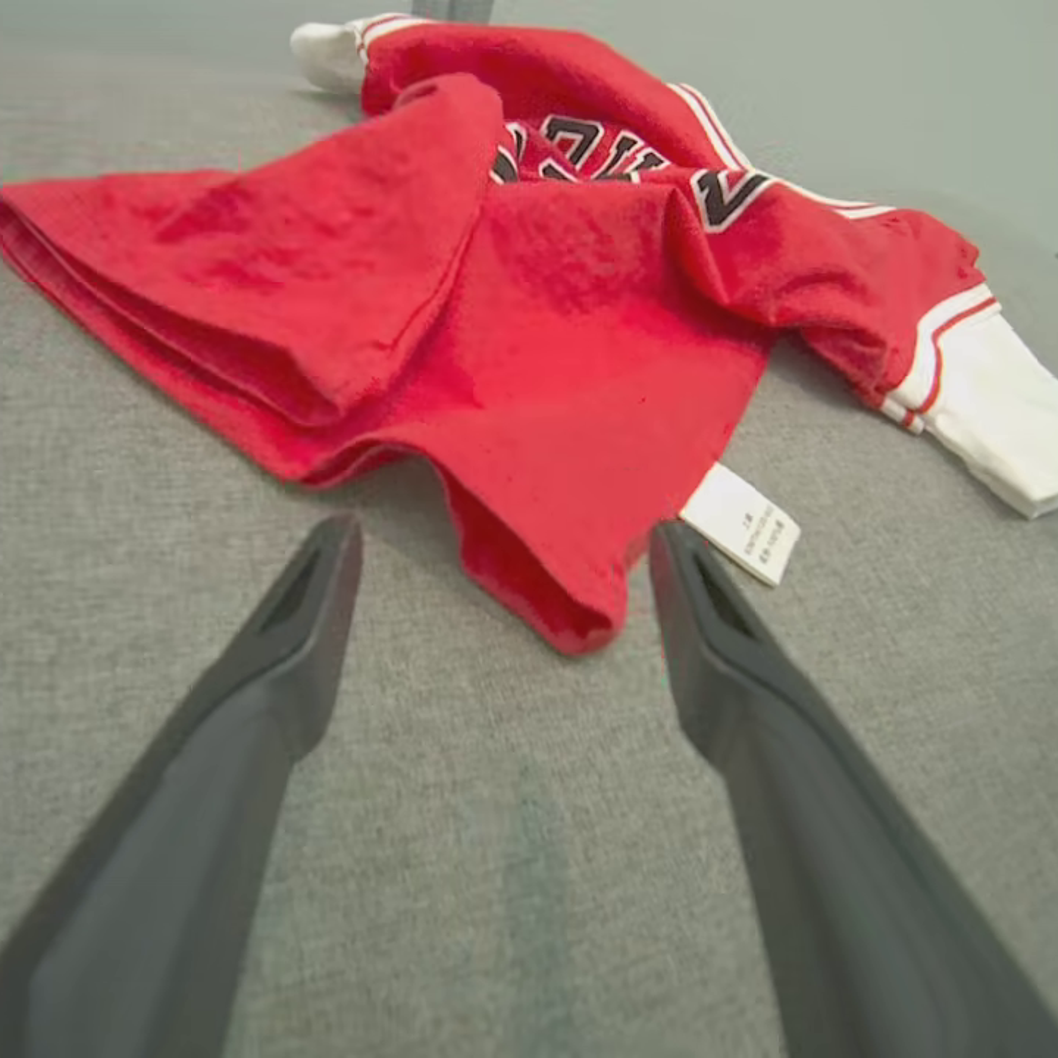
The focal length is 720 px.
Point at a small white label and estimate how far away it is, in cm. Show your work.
Pixel: (731, 512)
Endpoints: (698, 489), (788, 558)
Apparent span = sqrt((788 - 698)^2 + (558 - 489)^2) = 113 px
Physical span ≈ 3.1 cm
Distance from the camera = focal length * physical span / apparent span = 720 * 3.1 / 113 = 19.8 cm
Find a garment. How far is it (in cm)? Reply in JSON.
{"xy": [490, 291], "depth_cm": 21.3}
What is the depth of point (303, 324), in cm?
17.8
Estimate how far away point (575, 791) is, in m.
0.144
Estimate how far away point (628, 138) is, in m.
0.310
